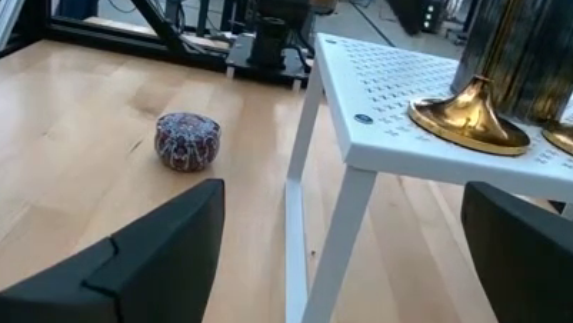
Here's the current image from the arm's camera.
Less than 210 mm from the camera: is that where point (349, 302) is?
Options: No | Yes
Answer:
No
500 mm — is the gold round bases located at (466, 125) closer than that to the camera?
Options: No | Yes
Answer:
Yes
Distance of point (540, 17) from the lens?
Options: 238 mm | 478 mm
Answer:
238 mm
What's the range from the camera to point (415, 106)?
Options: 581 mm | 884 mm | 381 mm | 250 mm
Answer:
250 mm
